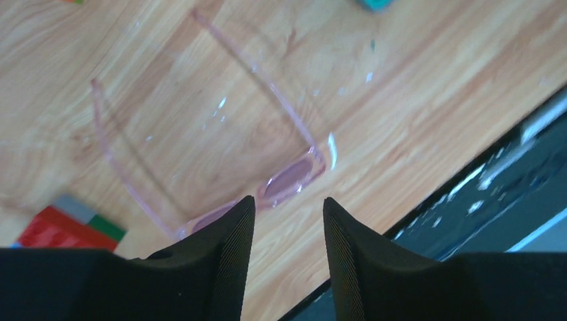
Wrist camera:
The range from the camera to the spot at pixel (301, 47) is 23.0 centimetres.
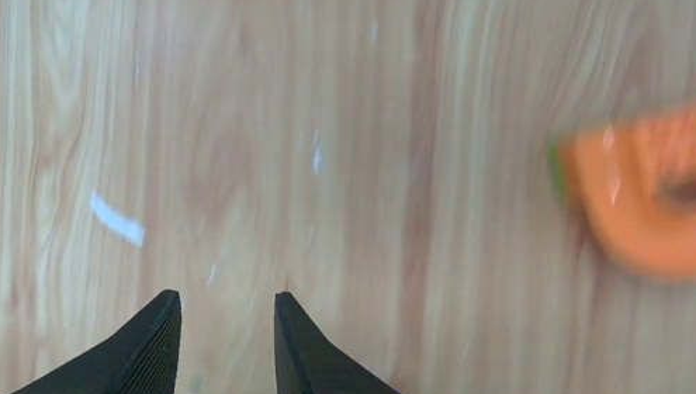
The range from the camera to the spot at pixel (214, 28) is 30.0 centimetres.
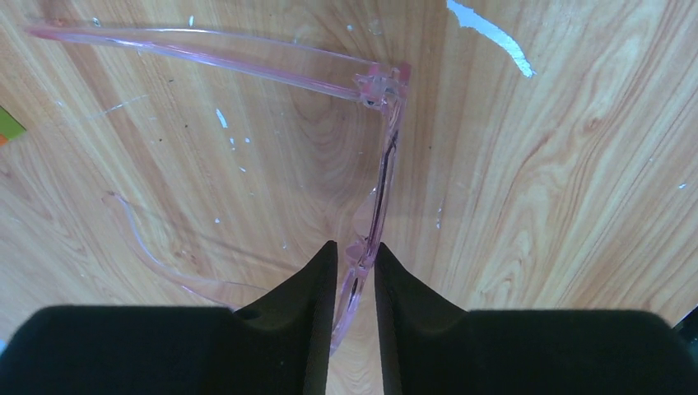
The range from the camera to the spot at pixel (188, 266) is 24.0 centimetres.
